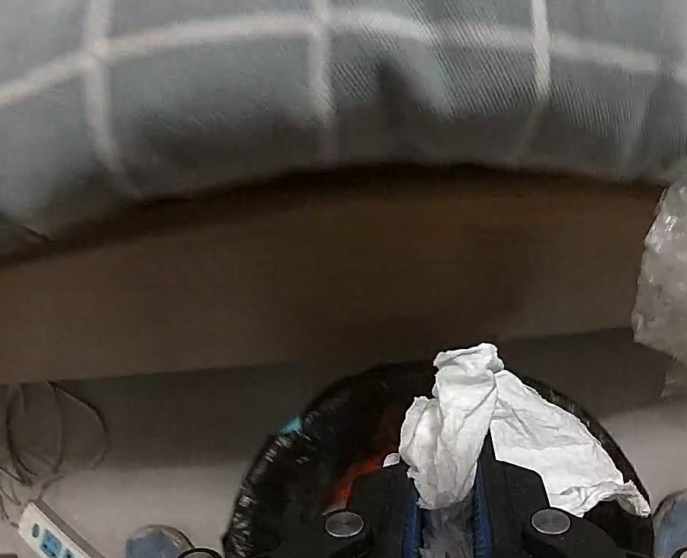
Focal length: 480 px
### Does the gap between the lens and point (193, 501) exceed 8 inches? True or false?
true

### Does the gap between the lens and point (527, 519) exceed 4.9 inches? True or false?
false

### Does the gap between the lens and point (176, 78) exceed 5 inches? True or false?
false

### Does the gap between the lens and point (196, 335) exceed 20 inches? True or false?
false

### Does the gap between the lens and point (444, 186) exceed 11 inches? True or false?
false

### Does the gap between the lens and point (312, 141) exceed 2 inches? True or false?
true

